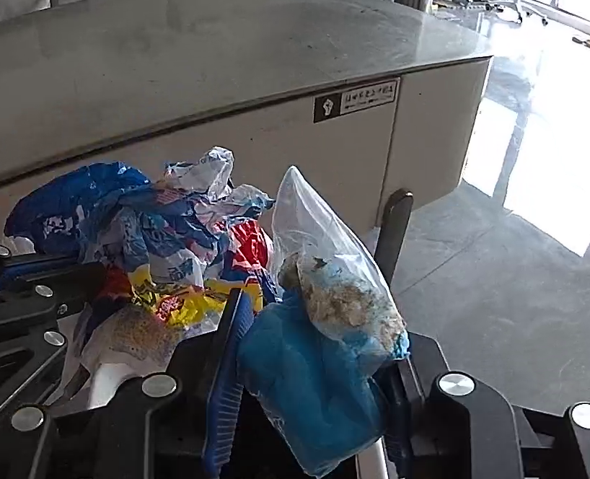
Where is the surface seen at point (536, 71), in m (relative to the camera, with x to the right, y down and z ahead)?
(1.156, -0.783, 1.779)

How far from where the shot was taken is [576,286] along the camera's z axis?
750 millimetres

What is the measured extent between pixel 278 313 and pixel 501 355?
0.660 m

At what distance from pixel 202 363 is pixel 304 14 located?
642 mm

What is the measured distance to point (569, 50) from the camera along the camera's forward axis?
7.246 feet

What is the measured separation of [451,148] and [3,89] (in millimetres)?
589

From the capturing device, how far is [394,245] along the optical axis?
0.644 metres

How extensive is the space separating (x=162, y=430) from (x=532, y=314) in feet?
2.551

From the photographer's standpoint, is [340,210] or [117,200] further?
[340,210]

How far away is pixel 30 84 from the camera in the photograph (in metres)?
0.397

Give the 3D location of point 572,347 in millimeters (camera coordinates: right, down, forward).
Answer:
(472, 198, 640)

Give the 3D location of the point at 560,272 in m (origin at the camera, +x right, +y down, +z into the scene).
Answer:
(0.534, 0.078, 0.782)

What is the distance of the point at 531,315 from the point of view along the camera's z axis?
69.8 cm

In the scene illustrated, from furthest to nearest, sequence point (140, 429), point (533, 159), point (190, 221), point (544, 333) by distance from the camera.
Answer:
1. point (533, 159)
2. point (544, 333)
3. point (190, 221)
4. point (140, 429)

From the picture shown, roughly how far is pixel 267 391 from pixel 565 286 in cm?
85.4

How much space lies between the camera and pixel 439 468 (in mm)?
67

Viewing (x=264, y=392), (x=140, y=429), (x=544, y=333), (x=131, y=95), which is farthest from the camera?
(x=544, y=333)

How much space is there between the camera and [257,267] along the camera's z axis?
157mm

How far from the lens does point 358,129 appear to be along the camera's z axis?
464 mm

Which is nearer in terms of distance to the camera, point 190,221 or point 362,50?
point 190,221

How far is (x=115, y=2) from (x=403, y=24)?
535mm

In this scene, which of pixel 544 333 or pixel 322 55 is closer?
pixel 322 55

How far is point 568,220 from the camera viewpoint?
0.913m
